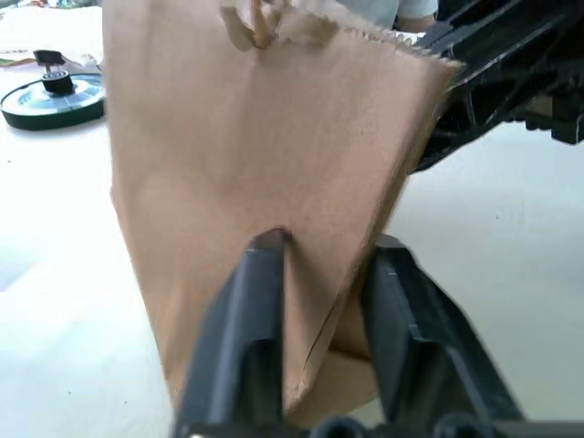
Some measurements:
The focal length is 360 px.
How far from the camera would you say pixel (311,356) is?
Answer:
0.095 m
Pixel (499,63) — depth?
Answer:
0.080 m
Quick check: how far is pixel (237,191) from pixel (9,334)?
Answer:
0.158 m
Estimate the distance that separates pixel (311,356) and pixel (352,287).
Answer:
0.022 m
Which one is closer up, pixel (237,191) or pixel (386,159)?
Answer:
pixel (386,159)
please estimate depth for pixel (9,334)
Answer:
0.179 m
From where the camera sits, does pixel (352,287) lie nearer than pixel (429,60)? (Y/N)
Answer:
N
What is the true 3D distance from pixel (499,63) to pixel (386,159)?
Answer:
0.037 m
